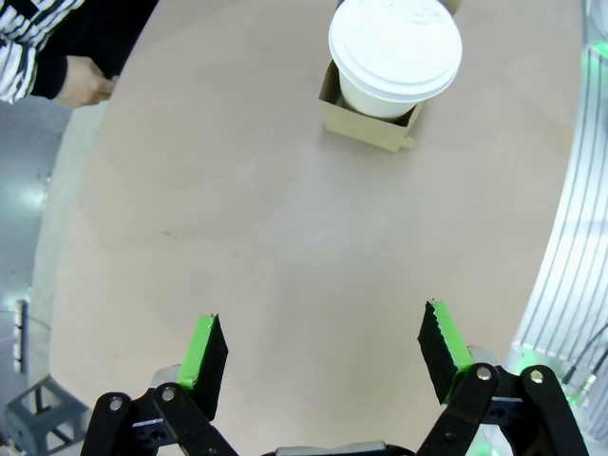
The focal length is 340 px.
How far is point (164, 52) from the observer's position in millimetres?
401

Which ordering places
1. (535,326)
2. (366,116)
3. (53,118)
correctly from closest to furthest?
(366,116), (535,326), (53,118)

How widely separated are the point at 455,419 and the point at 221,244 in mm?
346

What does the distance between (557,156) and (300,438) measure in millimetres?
472

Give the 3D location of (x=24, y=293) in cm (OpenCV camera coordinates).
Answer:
(-152.7, 32.8, 141.9)

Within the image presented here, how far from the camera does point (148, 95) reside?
1.325ft

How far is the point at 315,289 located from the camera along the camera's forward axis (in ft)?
1.232

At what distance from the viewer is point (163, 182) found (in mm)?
400

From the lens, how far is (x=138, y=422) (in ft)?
0.264

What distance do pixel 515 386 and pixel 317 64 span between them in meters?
0.381

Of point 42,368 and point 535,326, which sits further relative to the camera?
point 42,368

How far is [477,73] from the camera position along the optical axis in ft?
1.132

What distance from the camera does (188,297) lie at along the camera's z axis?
1.301ft

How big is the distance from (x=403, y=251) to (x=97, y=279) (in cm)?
40.1

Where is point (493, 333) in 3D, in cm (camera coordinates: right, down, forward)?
(22.0, 11.7, 34.7)

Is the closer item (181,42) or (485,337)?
(485,337)

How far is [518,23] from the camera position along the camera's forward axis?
1.093 feet

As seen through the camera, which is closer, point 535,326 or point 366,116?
point 366,116

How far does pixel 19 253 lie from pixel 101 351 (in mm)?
1603

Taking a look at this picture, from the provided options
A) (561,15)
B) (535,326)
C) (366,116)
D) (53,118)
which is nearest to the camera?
(366,116)

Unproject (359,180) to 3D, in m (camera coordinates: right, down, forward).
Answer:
(0.060, -0.056, 0.367)

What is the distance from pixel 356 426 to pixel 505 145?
376mm

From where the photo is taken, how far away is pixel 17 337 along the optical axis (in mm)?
1392
